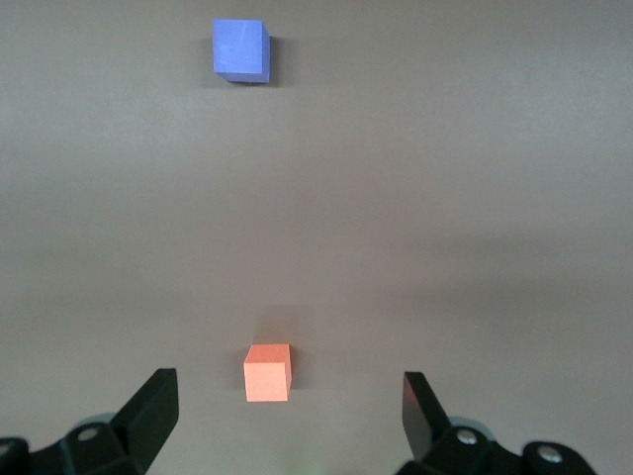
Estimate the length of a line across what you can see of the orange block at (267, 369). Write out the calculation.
Physical span ~ 8.1 cm
Edges: (267, 344), (267, 401)
Span in the image = 401 - 344 = 57 px
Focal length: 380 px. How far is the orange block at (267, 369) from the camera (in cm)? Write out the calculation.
Depth = focal length * physical span / span in the image = 380 * 8.1 / 57 = 54.0 cm
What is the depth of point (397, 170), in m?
0.538
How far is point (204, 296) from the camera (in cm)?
58.3
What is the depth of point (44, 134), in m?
0.537
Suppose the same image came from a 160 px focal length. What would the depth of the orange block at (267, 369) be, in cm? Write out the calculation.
Depth = focal length * physical span / span in the image = 160 * 8.1 / 57 = 22.7 cm
